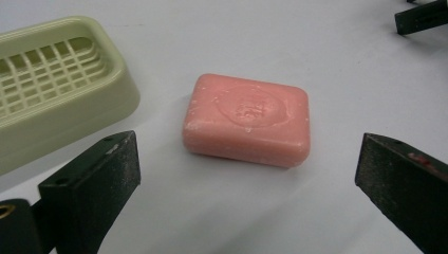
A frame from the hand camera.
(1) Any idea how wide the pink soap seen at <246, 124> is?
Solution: 7.2 cm.
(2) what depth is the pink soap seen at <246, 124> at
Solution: 13.3 cm.
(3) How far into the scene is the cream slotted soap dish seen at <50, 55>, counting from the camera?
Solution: 17.4 cm.
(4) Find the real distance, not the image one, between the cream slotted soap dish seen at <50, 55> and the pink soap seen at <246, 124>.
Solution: 16.1 cm.
